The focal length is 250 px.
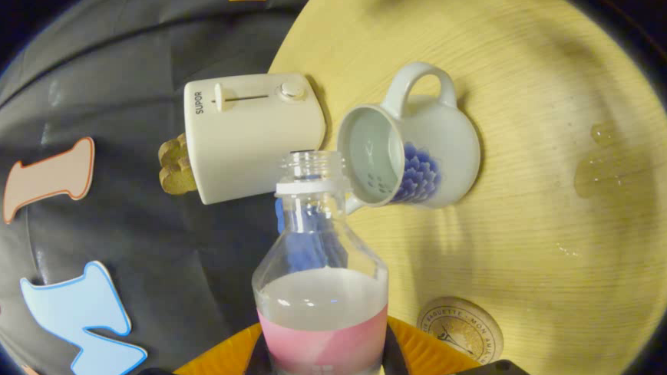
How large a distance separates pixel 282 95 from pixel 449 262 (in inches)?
10.64

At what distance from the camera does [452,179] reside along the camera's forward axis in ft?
0.481

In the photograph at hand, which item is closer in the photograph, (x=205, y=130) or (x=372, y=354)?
(x=372, y=354)

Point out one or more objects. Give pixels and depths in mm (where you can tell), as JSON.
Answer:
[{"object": "white teapot", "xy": [411, 139], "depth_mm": 131}, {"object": "water bottle", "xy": [322, 303]}, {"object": "pale wooden worktop", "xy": [518, 35]}, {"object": "white toaster", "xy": [253, 136], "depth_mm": 257}, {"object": "round coaster", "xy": [460, 328], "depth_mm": 164}]

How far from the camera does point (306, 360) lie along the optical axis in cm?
7.6

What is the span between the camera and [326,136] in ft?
1.035

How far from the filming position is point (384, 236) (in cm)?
25.2

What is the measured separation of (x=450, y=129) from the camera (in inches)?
5.52

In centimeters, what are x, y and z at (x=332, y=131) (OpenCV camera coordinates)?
(0.0, -8.1, 30.6)

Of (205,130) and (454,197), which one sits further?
(205,130)

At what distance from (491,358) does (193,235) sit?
0.455m

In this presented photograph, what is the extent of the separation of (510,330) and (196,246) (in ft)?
1.467

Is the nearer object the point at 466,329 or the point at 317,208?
the point at 317,208

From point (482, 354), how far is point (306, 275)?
0.200 metres

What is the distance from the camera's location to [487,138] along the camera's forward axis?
0.149 m

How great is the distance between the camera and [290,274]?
8.6cm

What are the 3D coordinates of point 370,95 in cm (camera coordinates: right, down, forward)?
(3.9, -11.0, 23.9)

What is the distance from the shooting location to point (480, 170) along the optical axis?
156 millimetres
